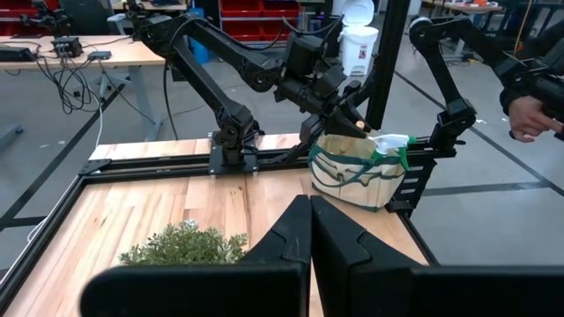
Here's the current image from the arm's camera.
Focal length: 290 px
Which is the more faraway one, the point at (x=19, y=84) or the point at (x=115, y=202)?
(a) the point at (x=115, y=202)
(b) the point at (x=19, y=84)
b
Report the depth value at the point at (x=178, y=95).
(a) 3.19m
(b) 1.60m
a
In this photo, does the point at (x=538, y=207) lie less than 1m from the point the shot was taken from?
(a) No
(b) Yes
a
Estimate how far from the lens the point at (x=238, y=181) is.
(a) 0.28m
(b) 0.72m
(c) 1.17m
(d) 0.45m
b
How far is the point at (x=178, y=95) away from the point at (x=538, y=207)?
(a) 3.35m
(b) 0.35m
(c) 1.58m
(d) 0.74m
a
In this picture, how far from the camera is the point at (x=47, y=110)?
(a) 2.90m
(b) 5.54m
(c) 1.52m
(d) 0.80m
a
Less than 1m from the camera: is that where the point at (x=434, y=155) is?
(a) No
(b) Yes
b
